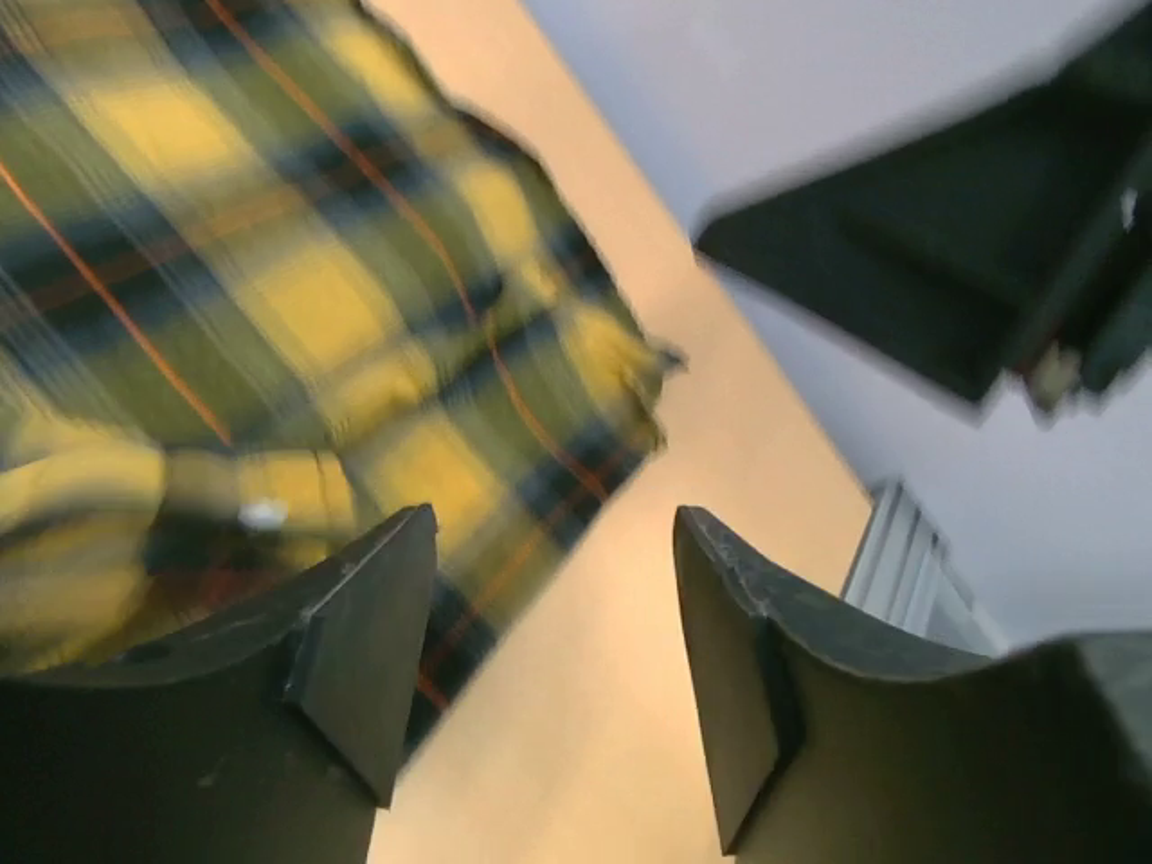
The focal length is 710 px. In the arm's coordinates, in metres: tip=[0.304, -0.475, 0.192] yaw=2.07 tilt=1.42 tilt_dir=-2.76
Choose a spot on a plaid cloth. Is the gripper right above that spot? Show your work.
Plaid cloth: pixel (306, 306)
Spot straight below the gripper: (302, 648)
Gap right in the image ≈ -0.028 m
Gap up in the image ≈ 0.139 m
Image right, in the arm's axes = (cos(yaw), sin(yaw)) = (cos(2.07), sin(2.07)) = (-0.479, 0.878)
Image up, in the arm's axes = (-sin(yaw), cos(yaw)) = (-0.878, -0.479)
Move = gap right × image right + gap up × image up = -0.028 × (-0.479, 0.878) + 0.139 × (-0.878, -0.479) = (-0.109, -0.091) m
New position = tip + move = (0.304, -0.475) + (-0.109, -0.091) = (0.195, -0.566) m
Distance to move = √((-0.109)² + (-0.091)²) = 0.142 m
Lined up (within 0.02 m)? 0.142 ≥ 0.02, so no
